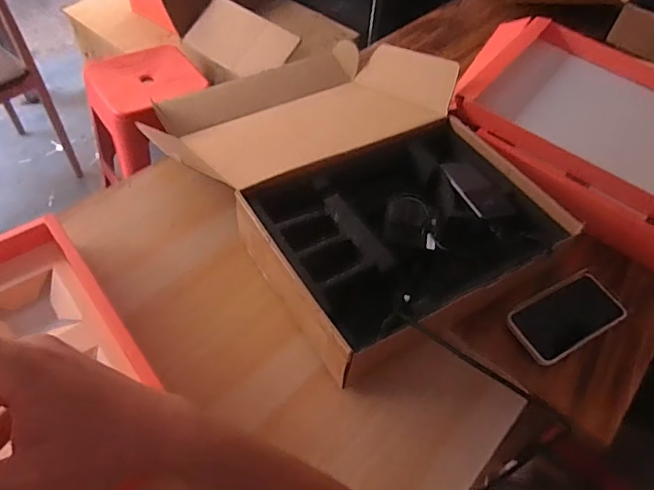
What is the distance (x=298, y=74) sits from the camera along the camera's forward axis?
0.947 meters

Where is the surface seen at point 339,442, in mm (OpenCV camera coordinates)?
(13, 205, 504)

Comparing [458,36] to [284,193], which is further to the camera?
[458,36]

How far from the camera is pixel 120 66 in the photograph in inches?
54.16

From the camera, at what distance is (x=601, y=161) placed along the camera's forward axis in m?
0.949

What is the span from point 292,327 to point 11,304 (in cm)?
32.6

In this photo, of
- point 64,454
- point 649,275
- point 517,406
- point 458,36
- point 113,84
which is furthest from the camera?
point 113,84

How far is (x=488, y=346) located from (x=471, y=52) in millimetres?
705

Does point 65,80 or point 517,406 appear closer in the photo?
point 517,406

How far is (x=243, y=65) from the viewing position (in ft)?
4.983

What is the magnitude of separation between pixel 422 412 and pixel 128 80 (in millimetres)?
1252

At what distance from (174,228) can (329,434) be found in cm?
34.7

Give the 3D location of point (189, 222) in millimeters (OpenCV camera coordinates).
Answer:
(-192, -31, 679)

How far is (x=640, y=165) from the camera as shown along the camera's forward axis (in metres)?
0.914

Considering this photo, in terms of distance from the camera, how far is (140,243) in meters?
0.650

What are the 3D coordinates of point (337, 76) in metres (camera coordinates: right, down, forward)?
(0.021, -0.324, 0.937)

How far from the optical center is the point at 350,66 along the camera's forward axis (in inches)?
36.73

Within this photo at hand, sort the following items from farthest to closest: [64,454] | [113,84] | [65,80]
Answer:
[65,80]
[113,84]
[64,454]

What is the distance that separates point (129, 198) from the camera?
700mm

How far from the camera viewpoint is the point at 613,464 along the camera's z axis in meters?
1.212

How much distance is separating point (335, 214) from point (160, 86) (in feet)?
3.302

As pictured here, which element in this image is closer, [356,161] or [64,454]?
[64,454]

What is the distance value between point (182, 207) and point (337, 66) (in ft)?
1.483
